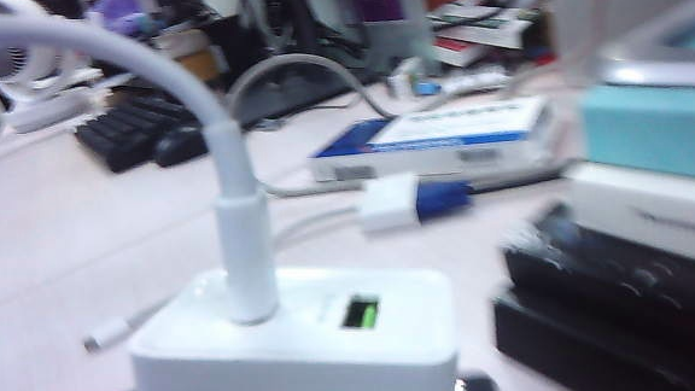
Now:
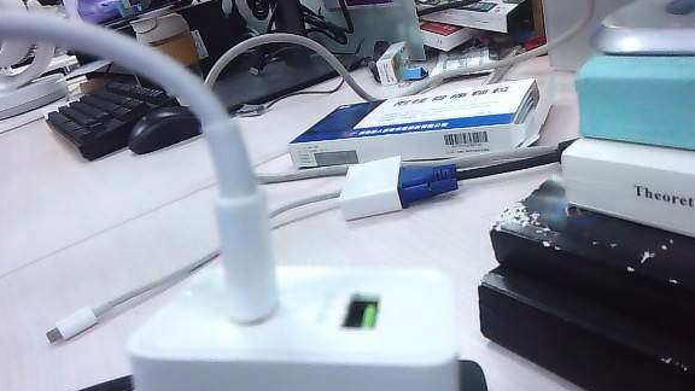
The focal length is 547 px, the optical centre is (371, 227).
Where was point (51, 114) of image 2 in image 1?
[78, 127]
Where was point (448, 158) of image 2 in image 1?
[461, 173]
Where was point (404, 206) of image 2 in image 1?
[420, 221]
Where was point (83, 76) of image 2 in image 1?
[108, 89]
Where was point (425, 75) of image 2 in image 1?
[438, 90]
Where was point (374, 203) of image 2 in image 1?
[391, 217]
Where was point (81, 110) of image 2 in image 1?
[107, 124]
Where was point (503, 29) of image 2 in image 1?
[515, 45]
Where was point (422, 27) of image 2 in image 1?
[436, 43]
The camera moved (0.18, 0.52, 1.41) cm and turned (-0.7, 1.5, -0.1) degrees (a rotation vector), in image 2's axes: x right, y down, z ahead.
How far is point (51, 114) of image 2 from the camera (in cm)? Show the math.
In image 1: (78, 127)
Lens distortion: small
Corrected for the turn = (78, 127) rotated by (0.7, -1.5, 0.1) degrees = (59, 118)
Parallax in x = 59 - 51 = 8 px, too small to triangulate
Depth ≈ 93.7 cm
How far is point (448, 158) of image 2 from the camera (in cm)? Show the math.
In image 1: (461, 173)
Lens distortion: small
Corrected for the turn = (461, 173) rotated by (0.7, -1.5, 0.1) degrees = (447, 167)
Parallax in y = 167 - 158 = 9 px, too small to triangulate
Depth ≈ 40.4 cm
